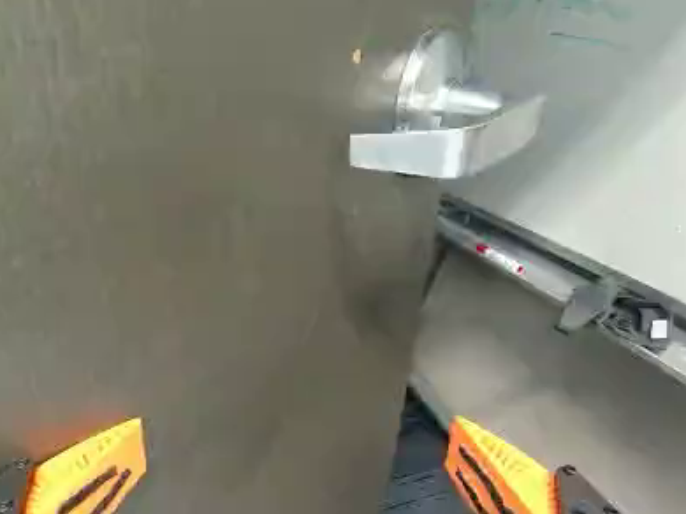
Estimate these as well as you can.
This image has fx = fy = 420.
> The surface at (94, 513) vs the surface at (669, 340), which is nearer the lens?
the surface at (94, 513)
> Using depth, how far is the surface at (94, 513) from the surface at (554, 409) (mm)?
approximately 1119 millimetres
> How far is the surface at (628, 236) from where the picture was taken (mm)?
approximately 736 millimetres
